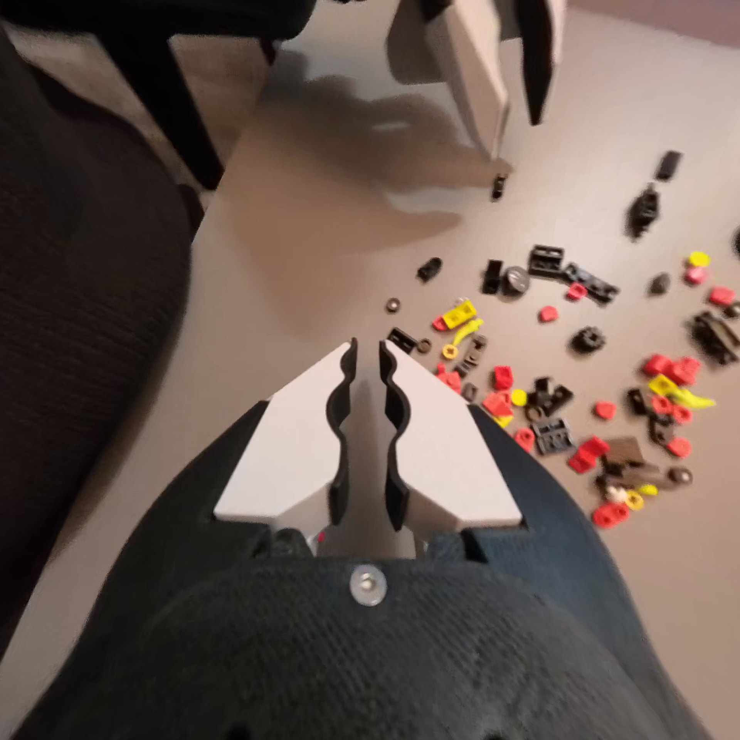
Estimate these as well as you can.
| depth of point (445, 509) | 6.5 cm |
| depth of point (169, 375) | 19.0 cm |
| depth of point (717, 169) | 17.4 cm |
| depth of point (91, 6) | 20.0 cm |
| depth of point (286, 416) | 8.9 cm |
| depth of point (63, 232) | 14.5 cm |
